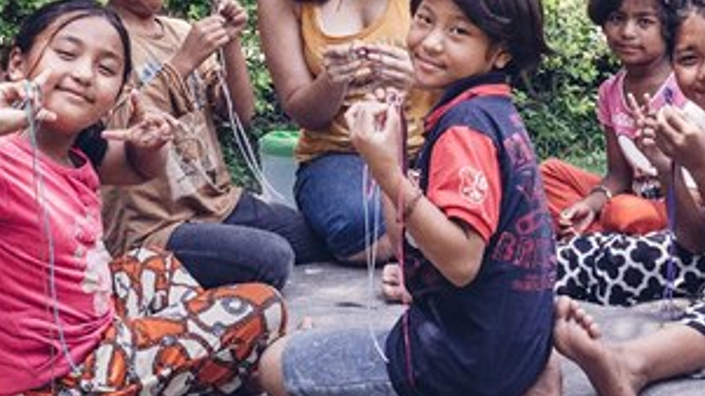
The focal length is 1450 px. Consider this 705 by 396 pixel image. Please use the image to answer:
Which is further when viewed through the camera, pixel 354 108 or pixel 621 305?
pixel 621 305

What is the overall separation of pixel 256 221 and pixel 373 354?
5.22 feet

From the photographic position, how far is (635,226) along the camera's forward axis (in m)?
4.84

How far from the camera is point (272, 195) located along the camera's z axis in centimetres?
589

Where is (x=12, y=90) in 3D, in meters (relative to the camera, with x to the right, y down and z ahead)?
(-0.75, -0.24, 3.25)

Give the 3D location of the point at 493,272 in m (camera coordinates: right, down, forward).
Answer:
(0.33, 0.18, 3.44)

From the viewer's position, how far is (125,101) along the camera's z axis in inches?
176

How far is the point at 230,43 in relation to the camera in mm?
4839

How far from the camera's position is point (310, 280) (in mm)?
5138

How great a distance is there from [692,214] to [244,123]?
5.54 ft

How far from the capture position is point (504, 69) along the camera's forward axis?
355 cm

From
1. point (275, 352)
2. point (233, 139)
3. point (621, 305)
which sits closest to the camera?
point (275, 352)

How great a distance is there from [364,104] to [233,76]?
174cm

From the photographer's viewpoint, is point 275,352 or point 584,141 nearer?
point 275,352

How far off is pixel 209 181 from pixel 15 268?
138 centimetres

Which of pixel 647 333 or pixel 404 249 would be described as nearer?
pixel 404 249

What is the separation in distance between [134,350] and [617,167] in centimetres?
207

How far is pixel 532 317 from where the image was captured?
139 inches

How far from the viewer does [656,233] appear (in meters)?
4.73

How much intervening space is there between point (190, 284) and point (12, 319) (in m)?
0.57

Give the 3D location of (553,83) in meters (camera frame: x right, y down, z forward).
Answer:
(1.03, -0.58, 7.37)

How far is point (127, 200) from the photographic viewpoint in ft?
15.1

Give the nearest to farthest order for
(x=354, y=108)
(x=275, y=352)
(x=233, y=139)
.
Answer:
(x=354, y=108) < (x=275, y=352) < (x=233, y=139)
